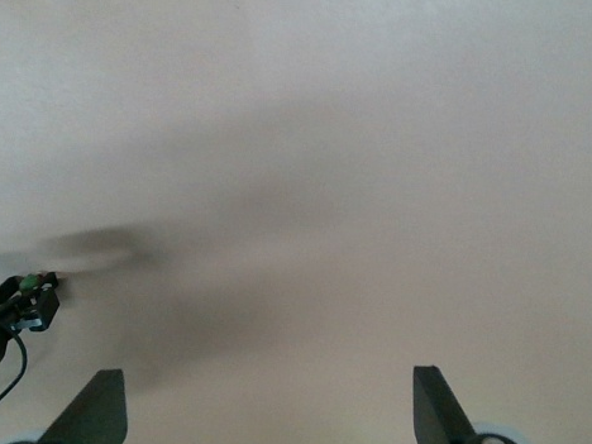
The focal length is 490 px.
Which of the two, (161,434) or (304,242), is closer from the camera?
(304,242)

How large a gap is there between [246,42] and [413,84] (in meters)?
0.197

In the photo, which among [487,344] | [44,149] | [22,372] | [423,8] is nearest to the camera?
[423,8]

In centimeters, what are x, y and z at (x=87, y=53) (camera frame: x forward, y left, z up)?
(56.7, 24.5, 19.8)

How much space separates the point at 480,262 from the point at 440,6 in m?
0.313

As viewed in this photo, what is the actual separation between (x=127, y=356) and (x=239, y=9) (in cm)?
49.2

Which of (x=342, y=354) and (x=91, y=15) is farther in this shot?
(x=342, y=354)

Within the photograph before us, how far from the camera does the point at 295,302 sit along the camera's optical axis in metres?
0.659

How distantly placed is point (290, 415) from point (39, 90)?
0.551 metres

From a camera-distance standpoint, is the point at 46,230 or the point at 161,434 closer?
the point at 46,230

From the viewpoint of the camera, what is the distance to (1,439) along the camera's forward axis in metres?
0.774

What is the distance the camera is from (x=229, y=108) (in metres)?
0.577

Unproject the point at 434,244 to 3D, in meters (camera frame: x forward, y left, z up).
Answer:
(0.617, -0.175, -0.028)

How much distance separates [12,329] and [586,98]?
690 millimetres

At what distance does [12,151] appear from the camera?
61.4 centimetres

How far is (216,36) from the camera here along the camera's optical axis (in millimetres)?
550

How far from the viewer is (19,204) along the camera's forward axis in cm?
63.9

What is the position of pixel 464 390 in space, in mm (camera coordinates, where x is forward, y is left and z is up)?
(687, -235, -233)

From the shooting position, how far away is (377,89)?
55.7 cm

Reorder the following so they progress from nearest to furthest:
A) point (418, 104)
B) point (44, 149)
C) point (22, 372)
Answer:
point (418, 104)
point (44, 149)
point (22, 372)

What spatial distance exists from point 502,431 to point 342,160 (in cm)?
46.0

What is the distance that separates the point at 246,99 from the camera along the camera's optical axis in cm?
57.2

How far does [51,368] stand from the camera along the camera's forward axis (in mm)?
722
